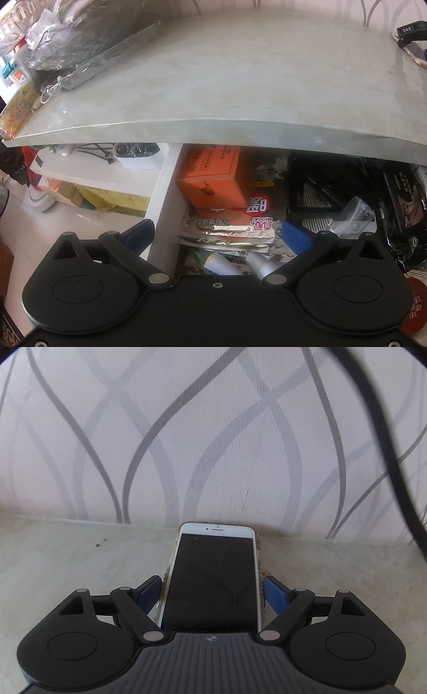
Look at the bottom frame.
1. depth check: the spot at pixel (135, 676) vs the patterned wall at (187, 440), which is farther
That's the patterned wall at (187, 440).
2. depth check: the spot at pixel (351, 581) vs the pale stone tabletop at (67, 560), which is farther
That's the spot at pixel (351, 581).
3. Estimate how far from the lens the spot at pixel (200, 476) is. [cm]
That's 17.0 cm.
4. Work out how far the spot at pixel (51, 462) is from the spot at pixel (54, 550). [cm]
The distance is about 9.0 cm.
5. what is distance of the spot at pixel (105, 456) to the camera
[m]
That's 0.151 m.
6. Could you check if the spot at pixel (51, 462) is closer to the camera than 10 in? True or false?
true
